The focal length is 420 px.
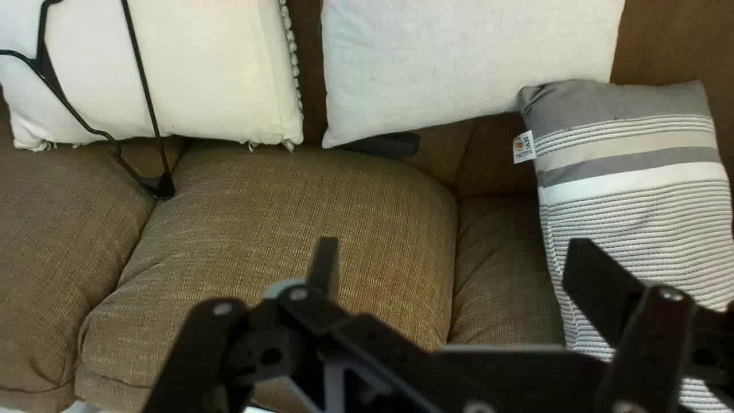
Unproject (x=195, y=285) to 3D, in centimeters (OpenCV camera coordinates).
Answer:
(-24.5, 10.9, 59.0)

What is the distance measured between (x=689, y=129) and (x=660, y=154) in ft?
0.250

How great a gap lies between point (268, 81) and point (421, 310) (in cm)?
41.8

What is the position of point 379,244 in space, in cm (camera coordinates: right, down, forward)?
(1.5, 5.8, 66.5)

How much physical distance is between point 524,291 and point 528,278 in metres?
0.025

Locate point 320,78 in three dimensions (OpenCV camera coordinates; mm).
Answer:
(-86, -224, 728)

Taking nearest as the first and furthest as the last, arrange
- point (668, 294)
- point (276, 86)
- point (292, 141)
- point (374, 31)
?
point (668, 294)
point (374, 31)
point (276, 86)
point (292, 141)

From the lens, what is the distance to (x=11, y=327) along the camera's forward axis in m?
0.566

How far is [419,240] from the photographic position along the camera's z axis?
703mm

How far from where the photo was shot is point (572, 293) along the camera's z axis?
0.154 metres

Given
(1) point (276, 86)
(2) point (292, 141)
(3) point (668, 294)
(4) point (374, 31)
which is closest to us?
(3) point (668, 294)

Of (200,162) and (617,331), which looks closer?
(617,331)

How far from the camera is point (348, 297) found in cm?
60.8

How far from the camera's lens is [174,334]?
57.1cm

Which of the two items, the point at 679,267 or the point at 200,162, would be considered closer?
the point at 679,267

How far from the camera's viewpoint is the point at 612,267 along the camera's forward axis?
13.1 cm

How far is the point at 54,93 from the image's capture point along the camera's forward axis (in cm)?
63.7

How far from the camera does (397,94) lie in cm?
58.3

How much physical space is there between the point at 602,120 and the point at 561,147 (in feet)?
0.215

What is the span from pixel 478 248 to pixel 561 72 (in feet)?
1.059

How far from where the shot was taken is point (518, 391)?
0.083m

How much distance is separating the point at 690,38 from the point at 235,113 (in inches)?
28.12
